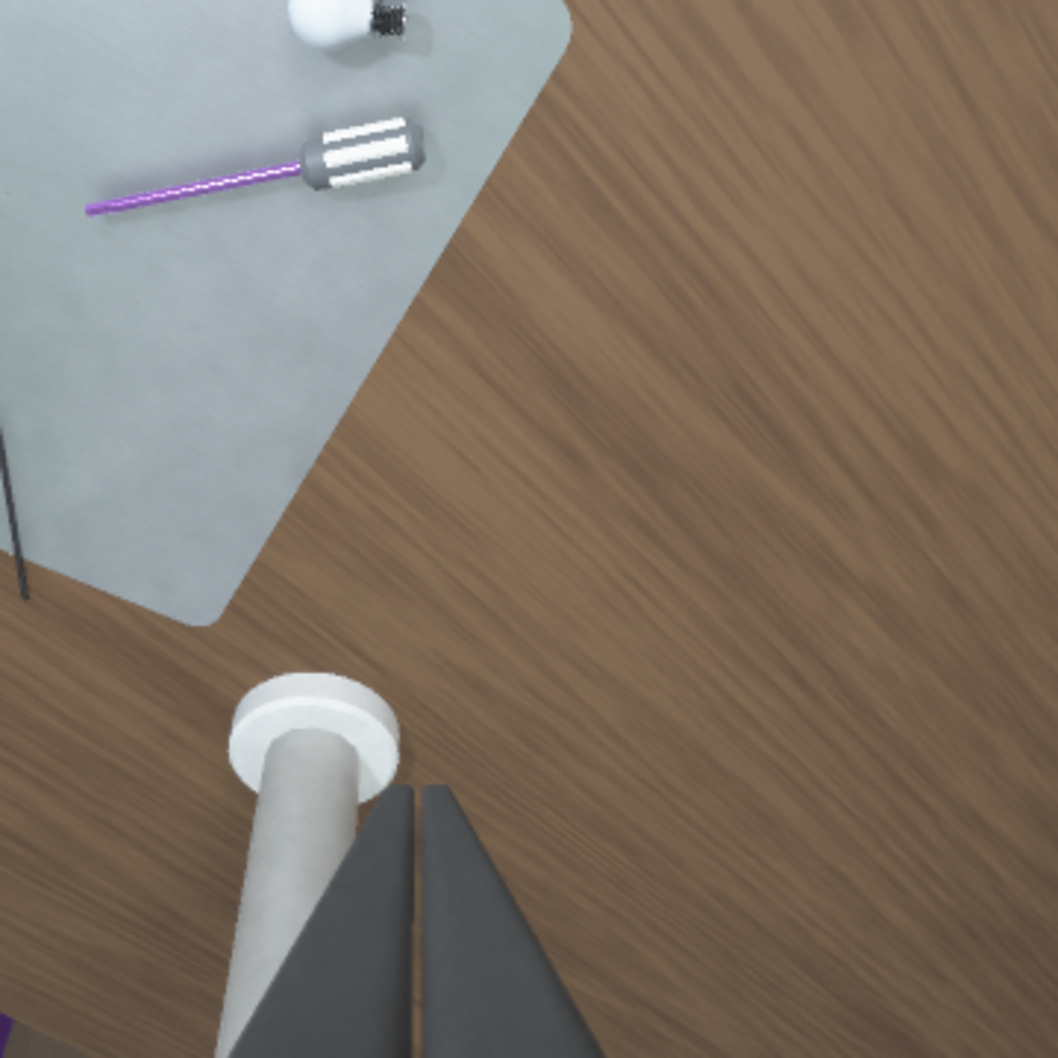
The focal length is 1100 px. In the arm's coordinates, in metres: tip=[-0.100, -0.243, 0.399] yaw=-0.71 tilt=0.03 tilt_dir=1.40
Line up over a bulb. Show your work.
Bulb: pixel (345, 22)
Going straight down, the gripper lands at: (432, 68)
Error right in the image ≈ -0.028 m
Error up in the image ≈ 0.021 m
Image right, in the arm's axes = (cos(yaw), sin(yaw)) = (cos(-0.71), sin(-0.71)) = (0.758, -0.652)
Image up, in the arm's axes = (-sin(yaw), cos(yaw)) = (0.652, 0.758)
Move = error right · image right + error up · image up = -0.028 · (0.758, -0.652) + 0.021 · (0.652, 0.758) = (-0.008, 0.034) m
Goal = tip + move = (-0.100, -0.243) + (-0.008, 0.034) = (-0.108, -0.209) m
Distance to move = √((-0.008)² + 0.034²) = 0.035 m
Lined up already (within 0.02 m)? 0.035 ≥ 0.02, so no
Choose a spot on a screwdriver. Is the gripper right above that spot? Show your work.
Screwdriver: pixel (315, 166)
Going straight down, the gripper lands at: (432, 68)
Error right in the image ≈ -0.040 m
Error up in the image ≈ -0.028 m
Image right, in the arm's axes = (cos(yaw), sin(yaw)) = (cos(-0.71), sin(-0.71)) = (0.758, -0.652)
Image up, in the arm's axes = (-sin(yaw), cos(yaw)) = (0.652, 0.758)
Move = error right · image right + error up · image up = -0.040 · (0.758, -0.652) + (-0.028) · (0.652, 0.758) = (-0.049, 0.005) m
Goal = tip + move = (-0.100, -0.243) + (-0.049, 0.005) = (-0.149, -0.238) m
Distance to move = √((-0.049)² + 0.005²) = 0.049 m
Lined up (within 0.02 m)? 0.049 ≥ 0.02, so no
